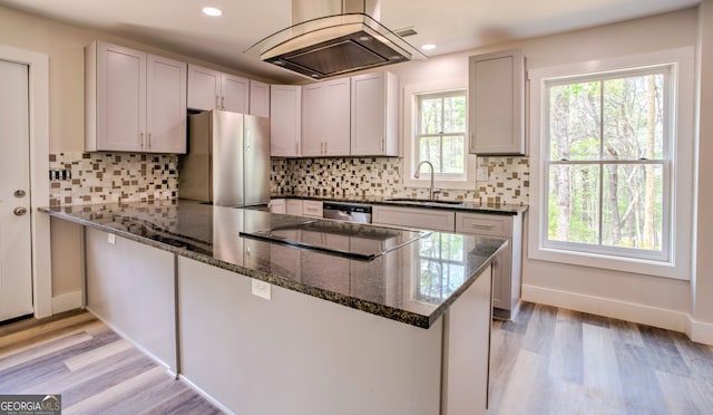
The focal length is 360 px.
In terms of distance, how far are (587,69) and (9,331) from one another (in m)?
4.92

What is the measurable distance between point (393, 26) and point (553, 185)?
6.54 feet

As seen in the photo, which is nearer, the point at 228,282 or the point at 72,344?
the point at 228,282

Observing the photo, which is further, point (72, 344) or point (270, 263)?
point (72, 344)

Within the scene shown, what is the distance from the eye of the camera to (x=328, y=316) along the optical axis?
1.25 m

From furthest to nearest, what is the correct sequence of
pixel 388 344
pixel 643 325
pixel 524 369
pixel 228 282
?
pixel 643 325 → pixel 524 369 → pixel 228 282 → pixel 388 344

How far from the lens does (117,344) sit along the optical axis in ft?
7.94

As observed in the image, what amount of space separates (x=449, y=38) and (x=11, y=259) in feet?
13.2

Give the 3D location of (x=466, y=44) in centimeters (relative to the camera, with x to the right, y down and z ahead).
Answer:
(103, -153, 340)

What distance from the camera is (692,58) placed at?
2641 millimetres

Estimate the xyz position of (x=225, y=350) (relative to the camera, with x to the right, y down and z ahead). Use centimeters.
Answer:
(-59, 65, 164)

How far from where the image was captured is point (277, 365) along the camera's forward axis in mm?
1430

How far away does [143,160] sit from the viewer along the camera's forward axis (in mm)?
3516

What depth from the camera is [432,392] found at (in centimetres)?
106

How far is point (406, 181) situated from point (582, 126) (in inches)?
66.7

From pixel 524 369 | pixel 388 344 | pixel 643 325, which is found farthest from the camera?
pixel 643 325

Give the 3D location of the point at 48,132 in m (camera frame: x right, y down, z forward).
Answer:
(-2.44, -0.60, 2.87)

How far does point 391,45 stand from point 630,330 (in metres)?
2.71

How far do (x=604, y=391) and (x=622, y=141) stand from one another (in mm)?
2046

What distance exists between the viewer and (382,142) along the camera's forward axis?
3775 millimetres

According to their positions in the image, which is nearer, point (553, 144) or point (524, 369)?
point (524, 369)

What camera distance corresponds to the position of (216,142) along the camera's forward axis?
11.4ft

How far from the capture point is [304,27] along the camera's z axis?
1.67 meters
